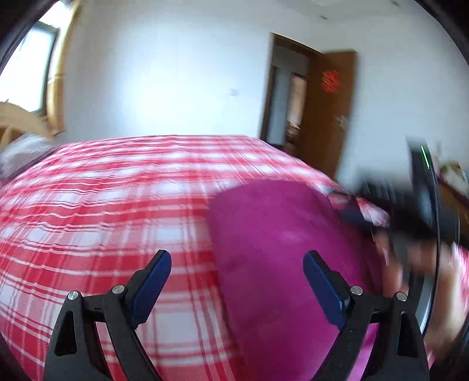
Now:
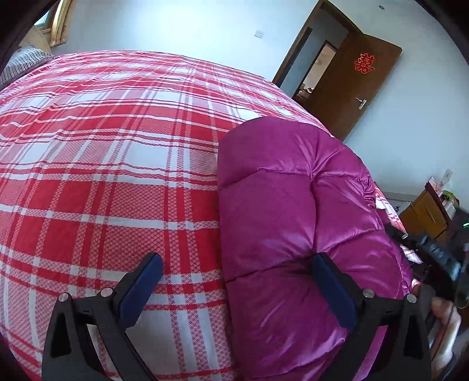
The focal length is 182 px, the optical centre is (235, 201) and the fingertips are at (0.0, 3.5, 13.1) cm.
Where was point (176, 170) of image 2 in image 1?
[189, 242]
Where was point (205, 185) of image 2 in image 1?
[208, 248]
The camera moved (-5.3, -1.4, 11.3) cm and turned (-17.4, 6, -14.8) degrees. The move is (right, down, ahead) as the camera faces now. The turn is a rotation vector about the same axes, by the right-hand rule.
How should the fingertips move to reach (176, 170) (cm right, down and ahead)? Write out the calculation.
Same point in image 1: (189, 242)
Lens distortion: small
Without the rotation = (189, 242) rotated by (17.4, -6, 14.8) degrees = (167, 171)
Shift in x = 167 - 176 = -9 px, too small to triangulate
Depth by eye ≈ 16.7 cm
Right of the camera ≈ -5.7 cm
Down from the camera ≈ -3.0 cm
Offset = (right, down, depth) - fingertips = (-5.7, -3.0, 16.7) - (0.0, 3.5, 13.1) = (-5.7, -6.5, 3.6) cm
Between the fingers? no
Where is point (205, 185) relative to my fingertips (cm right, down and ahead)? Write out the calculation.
Same point in image 1: (208, 248)
Lens distortion: too large to triangulate
Depth by eye ≈ 16.8 cm
Right of the camera = (x - centre x) × depth / focal length = (205 - 235) × 16.8 / 182 = -2.8 cm
Down from the camera = (y - centre y) × depth / focal length = (185 - 201) × 16.8 / 182 = -1.5 cm
Offset = (right, down, depth) - fingertips = (-2.8, -1.5, 16.8) - (0.0, 3.5, 13.1) = (-2.8, -5.0, 3.7) cm
Between the fingers? no
